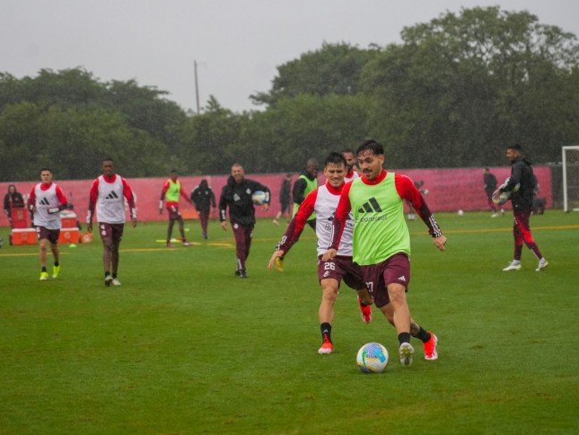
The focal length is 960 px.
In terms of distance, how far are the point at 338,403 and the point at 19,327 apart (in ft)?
21.1

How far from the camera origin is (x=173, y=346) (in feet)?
35.2

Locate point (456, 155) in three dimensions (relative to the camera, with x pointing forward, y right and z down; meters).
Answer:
(69.54, 12.08, -4.45)

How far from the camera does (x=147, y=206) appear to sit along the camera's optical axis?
182 ft

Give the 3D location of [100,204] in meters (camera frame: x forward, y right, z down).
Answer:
(18.29, -3.56, -0.25)

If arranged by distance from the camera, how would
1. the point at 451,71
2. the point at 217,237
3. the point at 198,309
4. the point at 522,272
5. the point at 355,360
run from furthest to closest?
the point at 451,71 > the point at 217,237 > the point at 522,272 > the point at 198,309 > the point at 355,360

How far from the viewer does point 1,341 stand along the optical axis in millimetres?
11321

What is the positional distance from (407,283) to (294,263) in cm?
1286

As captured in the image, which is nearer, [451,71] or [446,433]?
[446,433]

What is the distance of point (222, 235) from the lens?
36460 mm

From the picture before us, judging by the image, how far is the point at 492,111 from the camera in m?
67.5

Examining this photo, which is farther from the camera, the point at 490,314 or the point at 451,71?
the point at 451,71

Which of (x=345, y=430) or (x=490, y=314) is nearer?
(x=345, y=430)

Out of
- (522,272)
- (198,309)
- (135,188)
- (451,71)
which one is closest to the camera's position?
(198,309)

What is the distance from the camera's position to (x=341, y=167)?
11078mm

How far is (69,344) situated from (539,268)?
10.3 metres

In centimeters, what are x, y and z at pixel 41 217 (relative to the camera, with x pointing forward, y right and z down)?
(1946, -497, 1)

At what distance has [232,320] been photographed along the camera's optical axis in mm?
12819

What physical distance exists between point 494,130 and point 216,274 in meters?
51.4

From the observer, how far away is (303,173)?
738 inches

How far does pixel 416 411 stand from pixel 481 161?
6287 cm

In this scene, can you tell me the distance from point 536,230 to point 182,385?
24.8 meters

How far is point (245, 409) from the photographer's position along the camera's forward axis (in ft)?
24.3
